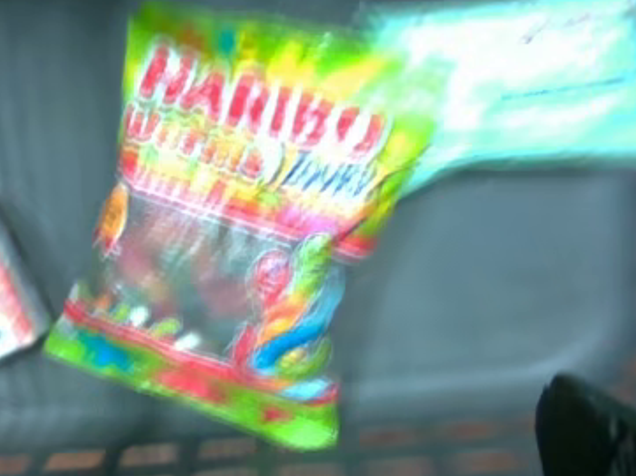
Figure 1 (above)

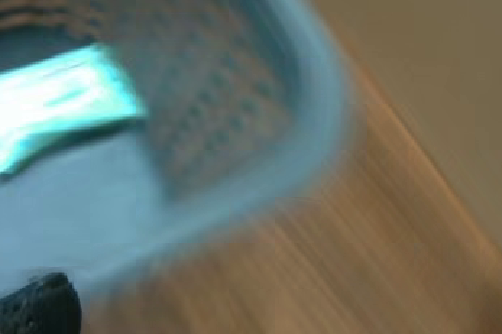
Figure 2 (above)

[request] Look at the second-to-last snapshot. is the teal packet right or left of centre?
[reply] Right
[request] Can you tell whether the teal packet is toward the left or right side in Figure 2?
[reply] Left
